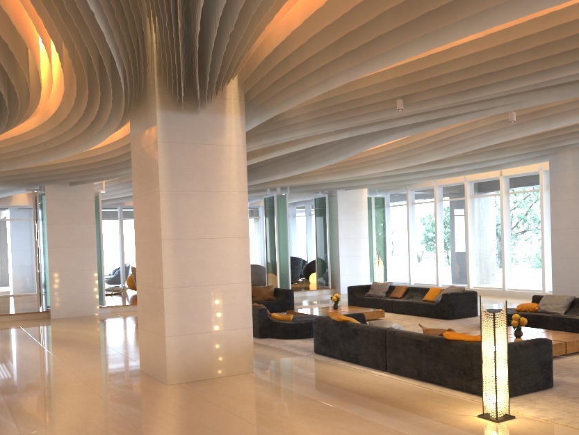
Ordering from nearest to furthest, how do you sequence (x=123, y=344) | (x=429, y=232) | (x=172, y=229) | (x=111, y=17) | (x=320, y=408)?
(x=111, y=17)
(x=320, y=408)
(x=172, y=229)
(x=123, y=344)
(x=429, y=232)

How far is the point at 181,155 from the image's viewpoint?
8113 millimetres

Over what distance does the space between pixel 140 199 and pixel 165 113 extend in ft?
4.46

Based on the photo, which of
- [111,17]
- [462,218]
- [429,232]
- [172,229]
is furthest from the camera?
[429,232]

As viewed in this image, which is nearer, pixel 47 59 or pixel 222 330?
pixel 222 330

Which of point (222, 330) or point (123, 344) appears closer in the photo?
point (222, 330)

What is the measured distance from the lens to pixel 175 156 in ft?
26.5

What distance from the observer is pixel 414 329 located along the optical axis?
11855 mm

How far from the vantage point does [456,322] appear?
12.6 meters

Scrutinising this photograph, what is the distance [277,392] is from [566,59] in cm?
491

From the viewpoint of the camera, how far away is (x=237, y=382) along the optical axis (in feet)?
25.8

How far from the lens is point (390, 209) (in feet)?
74.1

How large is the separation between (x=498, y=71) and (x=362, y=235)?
14.1 m

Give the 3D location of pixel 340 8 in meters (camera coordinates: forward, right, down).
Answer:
(5.77, 0.47, -1.90)

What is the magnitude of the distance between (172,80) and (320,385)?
4232 millimetres

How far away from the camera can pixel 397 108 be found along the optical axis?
328 inches

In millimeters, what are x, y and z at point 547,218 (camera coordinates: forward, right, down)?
(16641, 6984, 22)

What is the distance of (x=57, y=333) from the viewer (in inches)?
522

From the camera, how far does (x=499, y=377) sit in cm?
580

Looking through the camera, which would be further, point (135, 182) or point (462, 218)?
point (462, 218)

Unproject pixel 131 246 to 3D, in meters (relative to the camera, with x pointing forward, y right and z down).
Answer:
(25.02, -6.42, 1.19)

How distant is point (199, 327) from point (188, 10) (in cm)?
405

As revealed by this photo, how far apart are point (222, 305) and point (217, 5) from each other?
4289 millimetres
